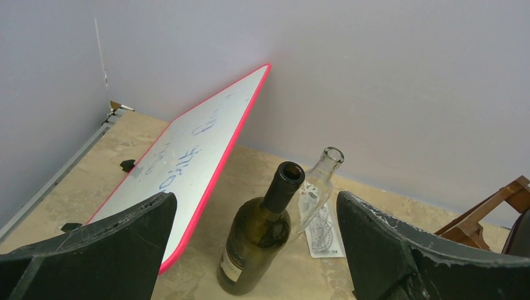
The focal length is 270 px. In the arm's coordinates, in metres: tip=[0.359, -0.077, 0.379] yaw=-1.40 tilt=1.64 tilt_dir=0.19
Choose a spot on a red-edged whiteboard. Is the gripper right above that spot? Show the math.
Red-edged whiteboard: at (179, 167)
Where the gripper would land: below the image
Error right in the image ≈ -0.068 m
Error up in the image ≈ 0.161 m
Image right, in the arm's axes = (cos(yaw), sin(yaw)) = (cos(-1.40), sin(-1.40)) = (0.170, -0.985)
Image up, in the arm's axes = (-sin(yaw), cos(yaw)) = (0.985, 0.170)
Move = error right * image right + error up * image up = -0.068 * (0.170, -0.985) + 0.161 * (0.985, 0.170) = (0.147, 0.094) m
Goal = tip + move = (0.359, -0.077) + (0.147, 0.094) = (0.506, 0.017) m
Length of the move = sqrt(0.147^2 + 0.094^2) = 0.174 m
Lined up (within 0.02 m)? 0.174 >= 0.02, so no
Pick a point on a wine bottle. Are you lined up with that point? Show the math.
Wine bottle: at (258, 235)
Where the gripper would land: below the image
Error right in the image ≈ 0.044 m
Error up in the image ≈ 0.074 m
Image right, in the arm's axes = (cos(yaw), sin(yaw)) = (cos(-1.40), sin(-1.40)) = (0.170, -0.985)
Image up, in the arm's axes = (-sin(yaw), cos(yaw)) = (0.985, 0.170)
Move = error right * image right + error up * image up = 0.044 * (0.170, -0.985) + 0.074 * (0.985, 0.170) = (0.080, -0.031) m
Goal = tip + move = (0.359, -0.077) + (0.080, -0.031) = (0.439, -0.108) m
Length of the move = sqrt(0.080^2 + (-0.031)^2) = 0.086 m
Lined up (within 0.02 m)? 0.086 >= 0.02, so no
